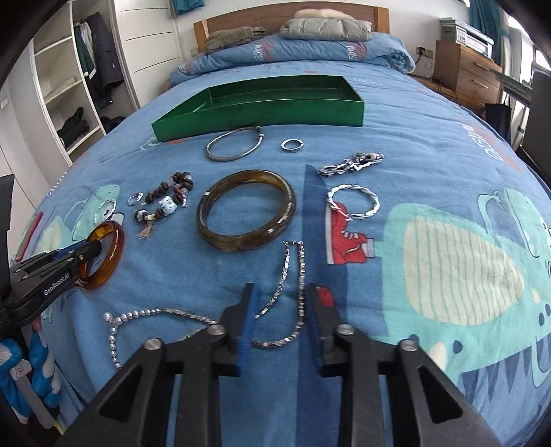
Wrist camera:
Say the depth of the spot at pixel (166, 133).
The depth is 25.9 centimetres.
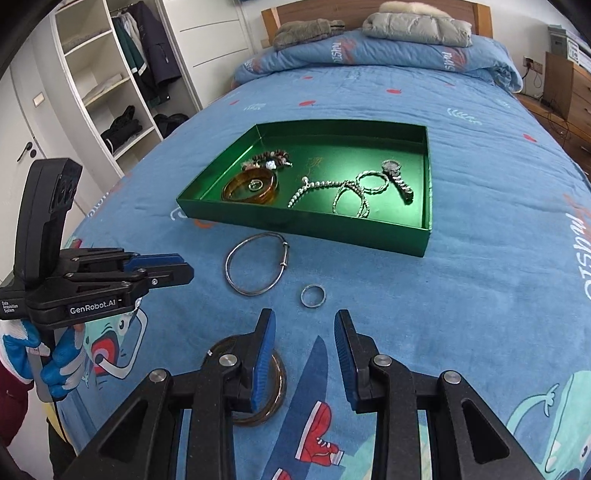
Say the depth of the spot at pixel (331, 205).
The depth is 25.5 centimetres.
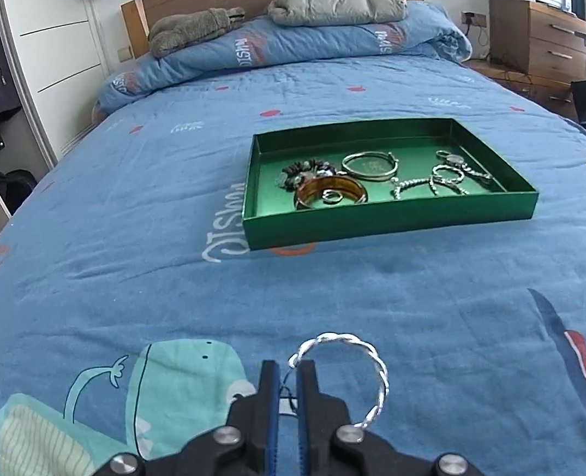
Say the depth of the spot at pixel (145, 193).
The depth is 45.6 centimetres.
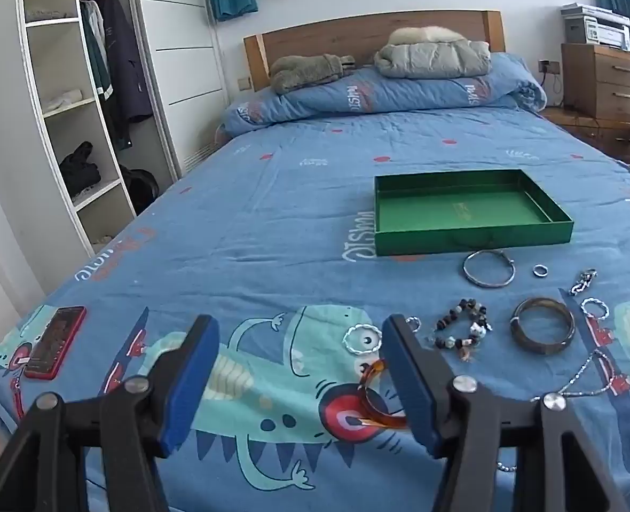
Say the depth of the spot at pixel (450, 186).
The depth is 57.8 centimetres.
